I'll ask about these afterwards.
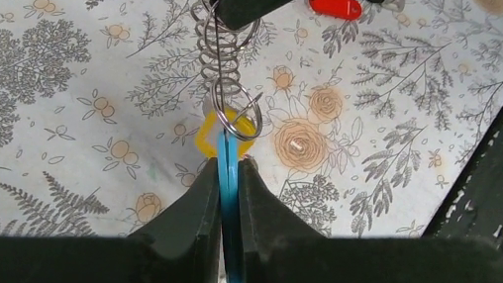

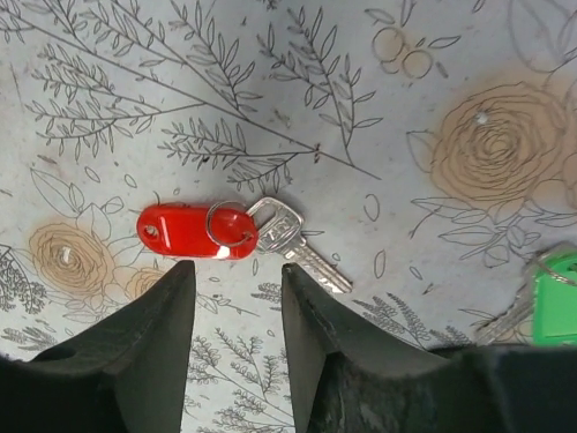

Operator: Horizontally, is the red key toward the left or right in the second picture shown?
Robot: left
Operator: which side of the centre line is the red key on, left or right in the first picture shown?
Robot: right
